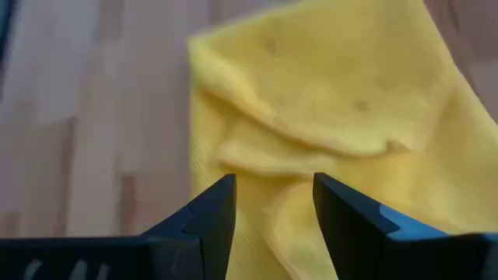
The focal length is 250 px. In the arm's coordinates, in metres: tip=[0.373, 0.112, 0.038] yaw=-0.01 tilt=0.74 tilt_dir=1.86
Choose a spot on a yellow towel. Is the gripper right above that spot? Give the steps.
Yellow towel: pixel (332, 93)
Spot straight below the gripper: (289, 195)
Offset right in the picture ~ 0.030 m
Offset up in the picture ~ 0.062 m
Picture right, in the arm's axes = (cos(yaw), sin(yaw)) = (cos(-0.01), sin(-0.01)) = (1.000, -0.010)
Picture up, in the arm's axes = (-sin(yaw), cos(yaw)) = (0.010, 1.000)
Move = offset right * picture right + offset up * picture up = 0.030 * (1.000, -0.010) + 0.062 * (0.010, 1.000) = (0.031, 0.062) m
Goal = tip + move = (0.373, 0.112) + (0.031, 0.062) = (0.404, 0.174) m
Length of the move = sqrt(0.031**2 + 0.062**2) = 0.069 m
Lined up (within 0.02 m)? 0.069 >= 0.02, so no
